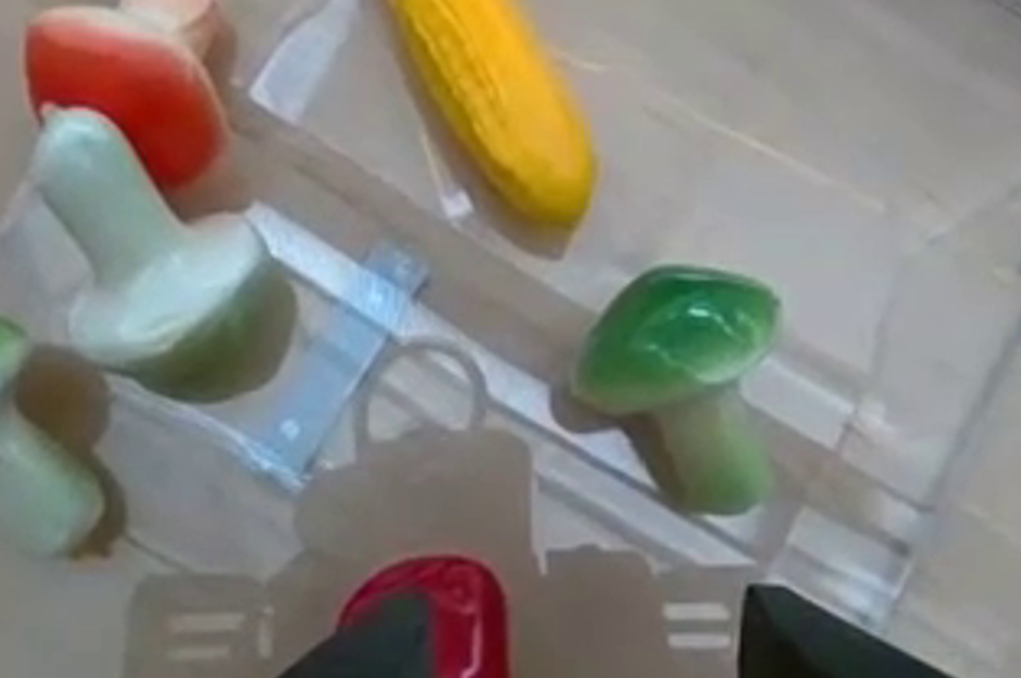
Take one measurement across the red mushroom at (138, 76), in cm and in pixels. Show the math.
Actual span ≈ 2.3 cm
Endpoints: (27, 76), (207, 76)
Span in pixels = 207 − 27 = 180 px
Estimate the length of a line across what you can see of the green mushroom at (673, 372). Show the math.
Actual span ≈ 2.8 cm
Endpoints: (670, 462), (678, 267)
Span in pixels = √((678 − 670)² + (462 − 267)²) = 195 px
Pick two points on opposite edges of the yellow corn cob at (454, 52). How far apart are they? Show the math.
Actual span ≈ 1.7 cm
Endpoints: (417, 74), (522, 14)
Span in pixels = √((522 − 417)² + (74 − 14)²) = 121 px
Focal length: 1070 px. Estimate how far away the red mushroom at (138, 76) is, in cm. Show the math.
Distance = focal length × actual span / span in pixels = 1070 × 2.3 / 180 = 13.7 cm
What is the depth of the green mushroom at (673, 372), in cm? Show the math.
Distance = focal length × actual span / span in pixels = 1070 × 2.8 / 195 = 15.4 cm
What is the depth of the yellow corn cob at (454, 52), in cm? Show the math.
Distance = focal length × actual span / span in pixels = 1070 × 1.7 / 121 = 15.0 cm
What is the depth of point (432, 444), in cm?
16.4
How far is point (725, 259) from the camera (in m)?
0.168
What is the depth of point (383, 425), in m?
0.164
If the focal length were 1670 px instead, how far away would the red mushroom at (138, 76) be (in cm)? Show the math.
Distance = focal length × actual span / span in pixels = 1670 × 2.3 / 180 = 21.3 cm
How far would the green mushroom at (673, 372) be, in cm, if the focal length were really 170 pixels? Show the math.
Distance = focal length × actual span / span in pixels = 170 × 2.8 / 195 = 2.4 cm
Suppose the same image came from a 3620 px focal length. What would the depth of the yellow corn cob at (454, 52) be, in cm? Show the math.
Distance = focal length × actual span / span in pixels = 3620 × 1.7 / 121 = 50.9 cm
